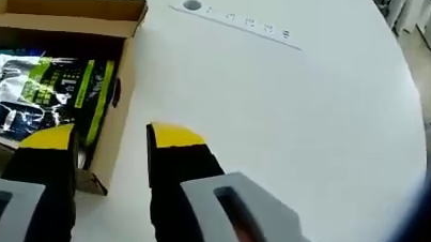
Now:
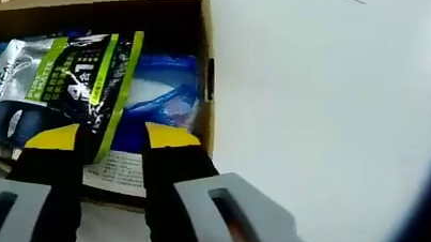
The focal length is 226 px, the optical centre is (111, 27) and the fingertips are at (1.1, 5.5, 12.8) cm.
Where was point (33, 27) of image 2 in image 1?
[3, 41]
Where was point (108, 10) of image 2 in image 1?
[60, 37]
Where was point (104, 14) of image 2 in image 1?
[56, 40]
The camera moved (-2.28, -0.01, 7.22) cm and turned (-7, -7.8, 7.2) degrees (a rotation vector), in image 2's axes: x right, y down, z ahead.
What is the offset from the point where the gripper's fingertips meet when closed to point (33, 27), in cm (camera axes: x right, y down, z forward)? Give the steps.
Same point in image 1: (3, 41)
Lens distortion: too large to triangulate
Depth by eye ≈ 25.2 cm
Right of the camera ≈ -9.0 cm
Down from the camera ≈ 0.0 cm
Offset = (right, down, depth) - fingertips = (-9.0, 0.0, 25.2) - (1.1, 5.5, 12.8) = (-10.1, -5.5, 12.4) cm
Would the fingertips close on that exact spot? no
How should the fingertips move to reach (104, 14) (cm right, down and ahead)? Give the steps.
Same point in image 1: (56, 40)
Lens distortion: small
Corrected for the turn = (56, 40) rotated by (7, 7.8, -7.2) degrees = (88, 17)
Shift in x = 88 - 104 = -16 px
Pixels from centre = 88 - 111 = -23 px
Depth = (focal length · move right - pixels from centre · move ahead) / shift = (226 · (-2.28) - (-23) · 7.22) / (-16) = (-515.28 - (-166.06)) / (-16) = -349.22 / (-16) = 21.8 cm
Right of the camera = (x - centre x) · depth / focal length = (104 - 111) · 21.8 / 226 = -0.7 cm
Down from the camera = (y - centre y) · depth / focal length = (14 - 27) · 21.8 / 226 = -1.3 cm
Offset = (right, down, depth) - fingertips = (-0.7, -1.3, 21.8) - (1.1, 5.5, 12.8) = (-1.8, -6.8, 9.0) cm
Would the fingertips close on that exact spot? no
